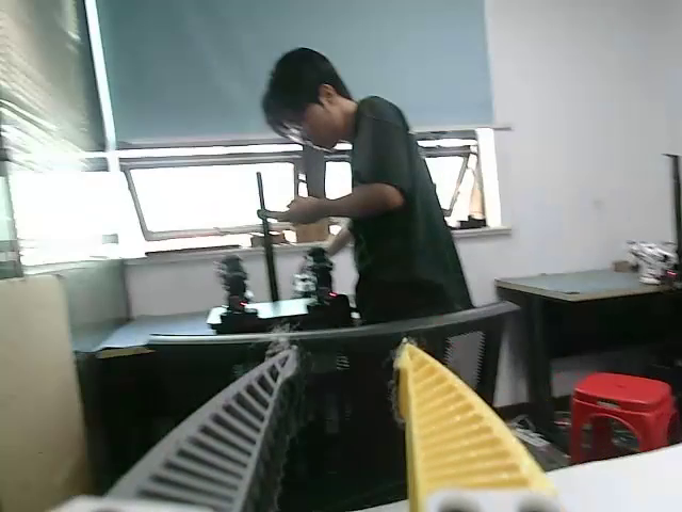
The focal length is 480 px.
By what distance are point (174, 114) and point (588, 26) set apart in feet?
6.94

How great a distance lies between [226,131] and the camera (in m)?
2.17

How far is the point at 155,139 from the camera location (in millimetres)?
2116

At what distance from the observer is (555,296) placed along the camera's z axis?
199.2 cm

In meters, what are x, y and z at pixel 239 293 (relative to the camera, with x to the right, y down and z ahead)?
(-0.249, 0.089, 1.170)

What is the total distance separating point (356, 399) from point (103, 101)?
6.400 feet

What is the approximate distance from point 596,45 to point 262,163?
182.3 centimetres

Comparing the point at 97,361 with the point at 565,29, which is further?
the point at 565,29

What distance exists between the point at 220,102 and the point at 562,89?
67.22 inches

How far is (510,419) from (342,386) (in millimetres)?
2040

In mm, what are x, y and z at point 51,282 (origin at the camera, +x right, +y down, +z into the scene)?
(-806, 69, 1345)

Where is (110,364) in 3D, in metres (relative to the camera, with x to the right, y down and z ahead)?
(-0.794, 0.367, 1.660)

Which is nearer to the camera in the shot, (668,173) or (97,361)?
(97,361)

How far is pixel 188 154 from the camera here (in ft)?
7.13

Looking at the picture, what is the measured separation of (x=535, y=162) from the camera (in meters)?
2.46

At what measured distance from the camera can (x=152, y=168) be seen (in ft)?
7.16

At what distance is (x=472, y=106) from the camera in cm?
237.1

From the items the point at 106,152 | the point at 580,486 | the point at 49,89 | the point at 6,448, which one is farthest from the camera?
the point at 106,152

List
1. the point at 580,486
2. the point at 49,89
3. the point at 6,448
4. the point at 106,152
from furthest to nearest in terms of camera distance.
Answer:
1. the point at 106,152
2. the point at 49,89
3. the point at 6,448
4. the point at 580,486

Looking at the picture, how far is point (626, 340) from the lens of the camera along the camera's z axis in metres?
2.35

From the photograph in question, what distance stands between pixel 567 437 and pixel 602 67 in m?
1.85

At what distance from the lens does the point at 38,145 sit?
4.686 feet

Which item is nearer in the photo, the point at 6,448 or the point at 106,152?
the point at 6,448
